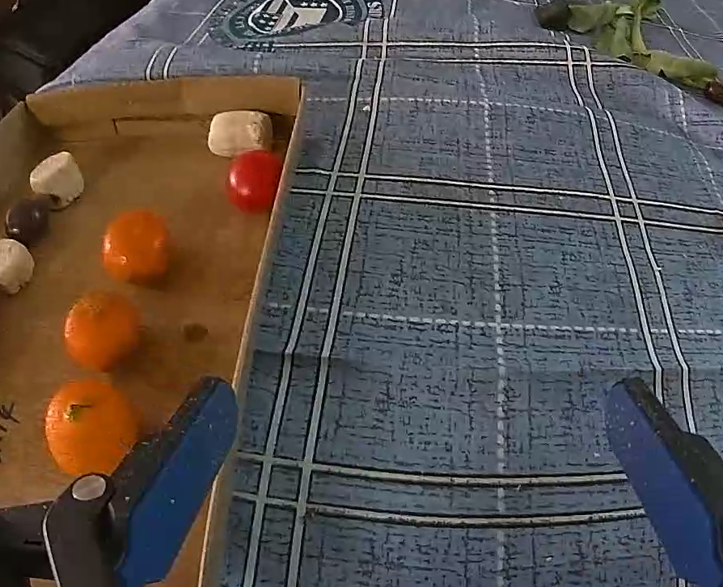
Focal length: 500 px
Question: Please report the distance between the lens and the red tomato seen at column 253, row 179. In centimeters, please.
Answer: Estimated at 22.5 centimeters.

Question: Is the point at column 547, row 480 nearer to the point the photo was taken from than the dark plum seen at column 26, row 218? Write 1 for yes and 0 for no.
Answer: 1

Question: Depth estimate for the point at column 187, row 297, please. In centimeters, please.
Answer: Somewhere near 20.9 centimeters.

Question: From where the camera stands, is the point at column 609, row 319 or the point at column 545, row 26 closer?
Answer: The point at column 609, row 319 sits closer.

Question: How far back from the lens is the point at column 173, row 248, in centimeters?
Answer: Looks like 22.6 centimeters.

